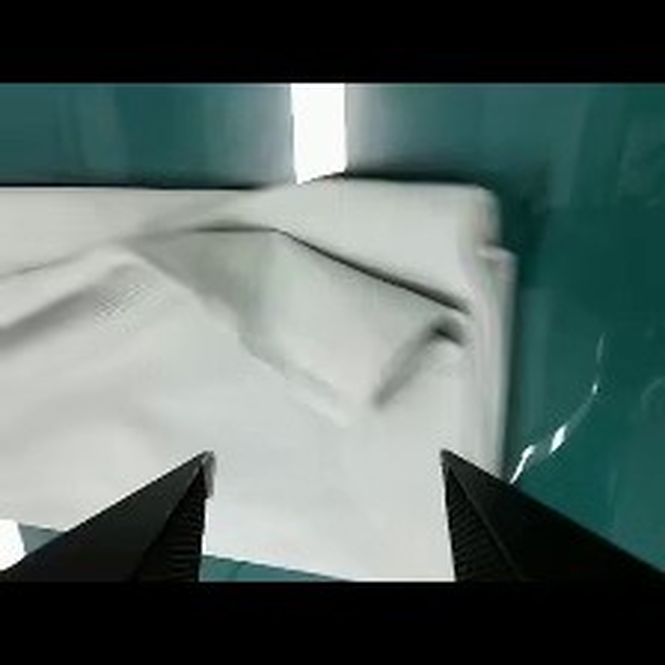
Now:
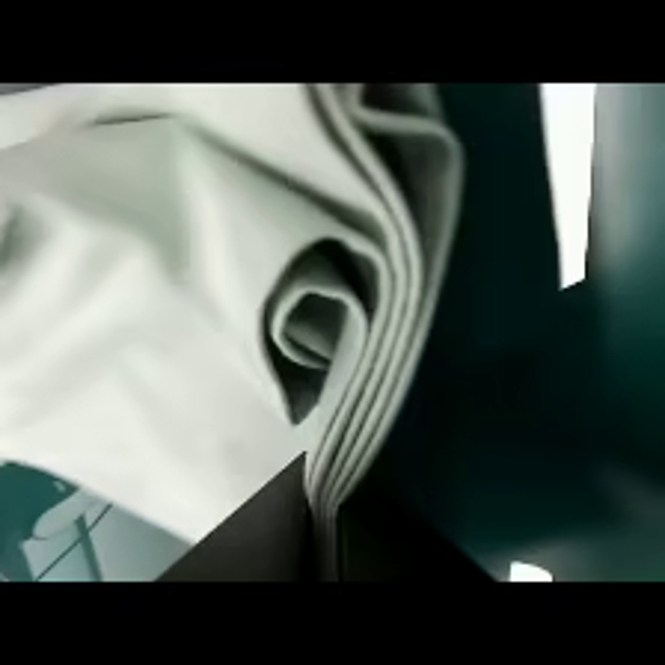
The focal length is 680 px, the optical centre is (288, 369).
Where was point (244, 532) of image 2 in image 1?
on the gripper
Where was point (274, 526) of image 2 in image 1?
on the gripper
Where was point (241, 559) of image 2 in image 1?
on the gripper
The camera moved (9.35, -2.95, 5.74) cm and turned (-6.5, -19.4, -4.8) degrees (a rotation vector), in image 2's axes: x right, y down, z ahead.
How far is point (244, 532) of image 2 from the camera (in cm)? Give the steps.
Match in image 1: it moves with the camera, so can't triangulate
Depth by eye ≈ 12.1 cm
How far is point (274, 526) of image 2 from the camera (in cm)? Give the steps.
Match in image 1: it moves with the camera, so can't triangulate
Depth by eye ≈ 12.3 cm
